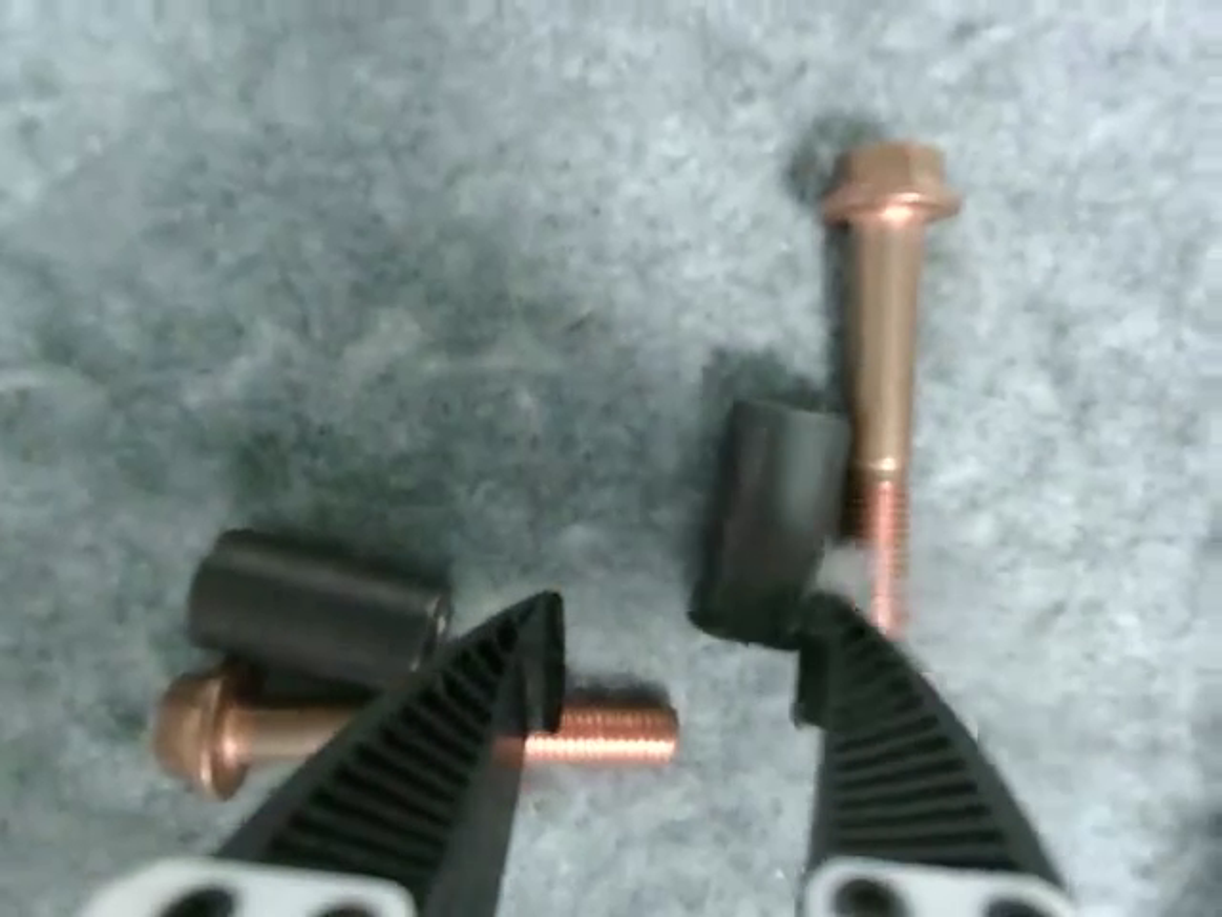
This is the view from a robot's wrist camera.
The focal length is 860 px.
What length does the short black cylindrical sleeve near (774, 518) have in millimeters? 34 mm
What's the distance from my viewpoint to the short black cylindrical sleeve near (774, 518) in millimeters? 119 mm
Tell me the width of the short black cylindrical sleeve near (774, 518) in the real world. (in millimeters) 18 mm
Depth to the copper-coloured flanged bolt near (883, 325), please. (in millimeters) 123 mm
